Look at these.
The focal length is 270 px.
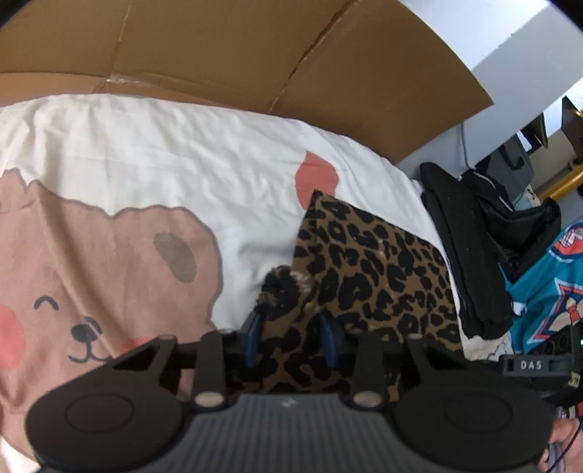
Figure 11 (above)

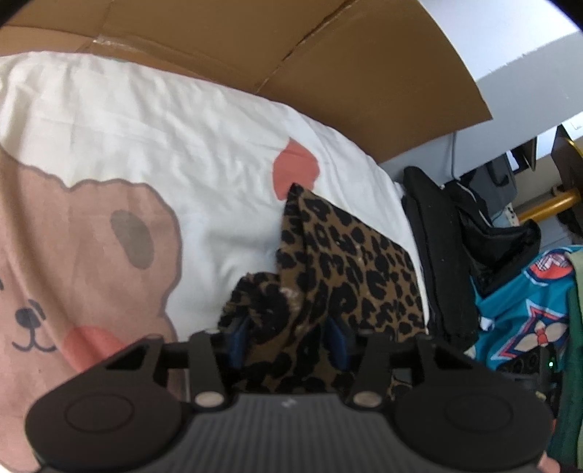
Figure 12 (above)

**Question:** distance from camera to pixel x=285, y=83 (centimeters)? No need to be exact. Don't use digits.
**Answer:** twenty-seven centimetres

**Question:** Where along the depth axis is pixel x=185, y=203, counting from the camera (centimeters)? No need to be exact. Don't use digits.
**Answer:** sixteen centimetres

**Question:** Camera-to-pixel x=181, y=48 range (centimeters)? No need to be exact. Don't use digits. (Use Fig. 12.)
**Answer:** twenty-one centimetres

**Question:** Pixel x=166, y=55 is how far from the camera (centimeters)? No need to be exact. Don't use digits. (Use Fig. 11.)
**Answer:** twenty-one centimetres

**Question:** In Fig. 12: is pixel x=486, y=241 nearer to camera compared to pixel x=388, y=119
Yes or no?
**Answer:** no

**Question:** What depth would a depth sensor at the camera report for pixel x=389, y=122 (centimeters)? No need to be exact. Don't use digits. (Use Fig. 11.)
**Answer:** thirty-two centimetres

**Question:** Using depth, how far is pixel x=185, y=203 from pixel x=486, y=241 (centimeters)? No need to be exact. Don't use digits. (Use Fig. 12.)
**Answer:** fifty-nine centimetres

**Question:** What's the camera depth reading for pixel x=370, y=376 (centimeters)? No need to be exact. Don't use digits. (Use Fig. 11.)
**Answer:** seven centimetres

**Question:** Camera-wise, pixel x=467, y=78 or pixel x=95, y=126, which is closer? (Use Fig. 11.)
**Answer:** pixel x=95, y=126

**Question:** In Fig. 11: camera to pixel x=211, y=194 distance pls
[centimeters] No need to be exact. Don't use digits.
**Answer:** twenty centimetres

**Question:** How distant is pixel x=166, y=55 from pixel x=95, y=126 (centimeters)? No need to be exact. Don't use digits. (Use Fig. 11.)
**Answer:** thirteen centimetres

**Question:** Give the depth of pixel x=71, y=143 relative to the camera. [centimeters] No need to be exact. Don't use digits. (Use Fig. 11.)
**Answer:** fourteen centimetres

